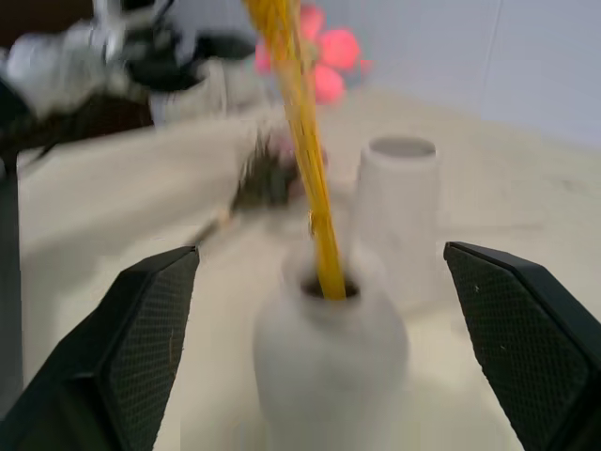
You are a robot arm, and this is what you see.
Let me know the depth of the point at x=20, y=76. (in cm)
About 33.2 cm.
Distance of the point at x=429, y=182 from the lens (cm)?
Roughly 25.9 cm from the viewpoint.
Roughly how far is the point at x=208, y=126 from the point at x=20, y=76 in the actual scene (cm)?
Approximately 43.4 cm.
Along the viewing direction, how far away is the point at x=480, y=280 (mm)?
Roughly 85 mm from the viewpoint.
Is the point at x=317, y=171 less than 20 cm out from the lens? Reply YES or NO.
YES
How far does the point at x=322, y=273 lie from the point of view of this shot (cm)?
Around 17.4 cm.
